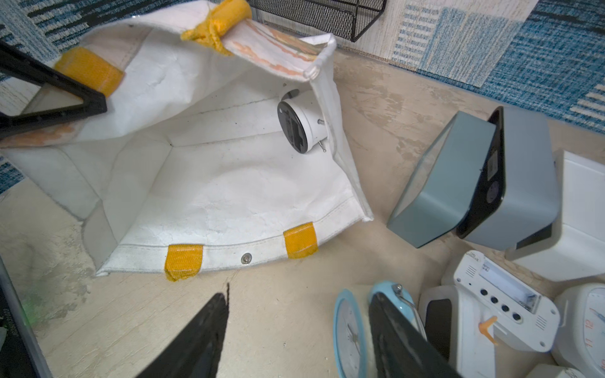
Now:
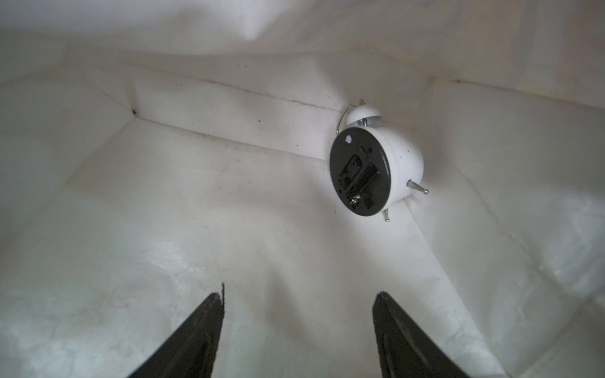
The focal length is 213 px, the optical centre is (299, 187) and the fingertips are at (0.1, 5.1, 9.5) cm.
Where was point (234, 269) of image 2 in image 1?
[233, 199]
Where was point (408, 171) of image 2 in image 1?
[314, 114]
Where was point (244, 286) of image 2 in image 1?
[240, 204]
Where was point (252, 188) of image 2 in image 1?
[240, 161]
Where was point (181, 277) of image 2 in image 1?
[208, 207]
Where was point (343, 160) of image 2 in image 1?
[285, 125]
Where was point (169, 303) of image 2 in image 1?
[205, 216]
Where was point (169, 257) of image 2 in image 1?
[201, 201]
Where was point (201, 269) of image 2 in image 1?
[217, 202]
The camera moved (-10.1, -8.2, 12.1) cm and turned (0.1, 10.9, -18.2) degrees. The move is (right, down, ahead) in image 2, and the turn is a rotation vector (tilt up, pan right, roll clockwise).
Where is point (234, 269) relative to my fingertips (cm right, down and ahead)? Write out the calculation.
Match in image 1: (233, 199)
Lens distortion: small
Without the rotation = (233, 199) rotated by (-0.1, -10.9, 18.2) degrees = (185, 171)
Shift in y = 171 - 269 = -98 px
Pixels from centre = 171 - 187 = -16 px
Depth = (focal length * move down - pixels from centre * move ahead) / shift = (213 * (-8.2) - (-16) * 12.1) / (-98) = (-1746.6 - (-193.6)) / (-98) = -1553 / (-98) = 15.8 cm
Right of the camera: about -4.8 cm
Down from the camera: about 5.8 cm
Offset = (right, down, depth) - fingertips = (-4.8, 5.8, 15.8) - (0.1, 5.1, 9.5) = (-4.9, 0.7, 6.3) cm
Between the fingers? no
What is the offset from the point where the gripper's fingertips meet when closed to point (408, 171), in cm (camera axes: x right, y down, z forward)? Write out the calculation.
Match in image 1: (314, 114)
Lens distortion: small
Without the rotation = (314, 114) rotated by (-0.1, -10.9, 18.2) degrees = (296, 117)
Shift in x = 296 - 408 = -112 px
Pixels from centre = 296 - 299 = -3 px
Depth = (focal length * move right - pixels from centre * move ahead) / shift = (213 * (-10.1) - (-3) * 12.1) / (-112) = (-2151.3 - (-36.3)) / (-112) = -2115 / (-112) = 18.9 cm
Right of the camera = (x - centre x) * depth / focal length = (408 - 299) * 18.9 / 213 = 9.7 cm
Down from the camera = (y - centre y) * depth / focal length = (171 - 187) * 18.9 / 213 = -1.4 cm
Offset = (right, down, depth) - fingertips = (9.7, -1.4, 18.9) - (0.1, 5.1, 9.5) = (9.6, -6.5, 9.4) cm
Between the fingers? no
